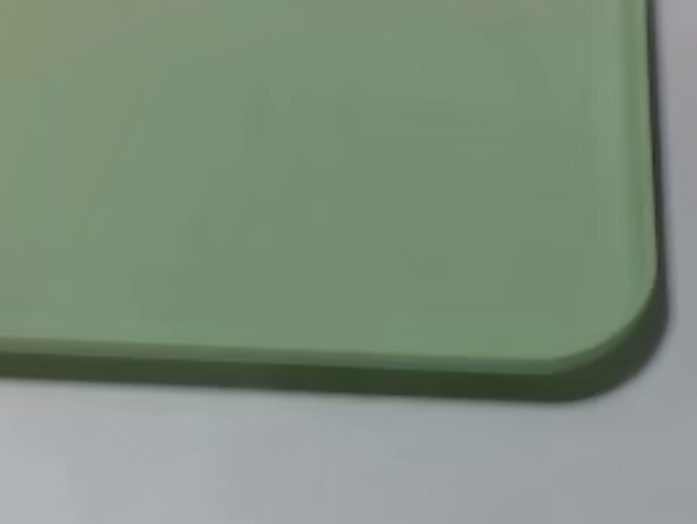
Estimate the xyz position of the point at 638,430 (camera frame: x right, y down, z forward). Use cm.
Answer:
(7.4, 4.3, 40.6)

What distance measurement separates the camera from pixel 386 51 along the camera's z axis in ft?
1.579

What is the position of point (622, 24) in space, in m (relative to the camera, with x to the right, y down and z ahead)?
(0.082, -0.071, 0.484)

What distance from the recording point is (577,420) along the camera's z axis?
0.408 meters

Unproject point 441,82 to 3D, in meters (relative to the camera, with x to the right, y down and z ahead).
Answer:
(0.027, -0.053, 0.473)

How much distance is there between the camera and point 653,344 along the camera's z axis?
42.1 cm

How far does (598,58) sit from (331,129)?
8.4 cm

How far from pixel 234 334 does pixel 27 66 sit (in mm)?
115

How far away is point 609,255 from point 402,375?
6.8cm

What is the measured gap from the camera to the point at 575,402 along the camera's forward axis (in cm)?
41.1

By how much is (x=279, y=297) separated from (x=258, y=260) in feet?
0.045

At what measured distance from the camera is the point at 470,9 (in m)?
0.491

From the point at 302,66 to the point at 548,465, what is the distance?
5.86 inches

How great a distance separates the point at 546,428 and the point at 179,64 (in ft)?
0.526

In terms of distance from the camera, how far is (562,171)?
0.453 metres

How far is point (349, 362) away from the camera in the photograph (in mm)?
412

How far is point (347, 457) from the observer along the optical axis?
403 millimetres

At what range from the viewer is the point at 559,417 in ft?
1.339
